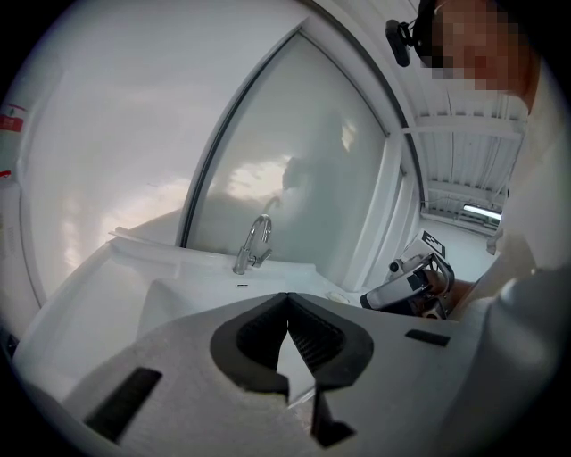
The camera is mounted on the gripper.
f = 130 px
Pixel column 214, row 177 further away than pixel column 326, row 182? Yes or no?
no
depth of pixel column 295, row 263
approx. 0.789 meters
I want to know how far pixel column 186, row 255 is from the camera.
approx. 0.427 meters
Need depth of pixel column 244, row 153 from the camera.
approx. 0.602 meters
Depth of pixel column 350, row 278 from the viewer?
approx. 1.422 meters
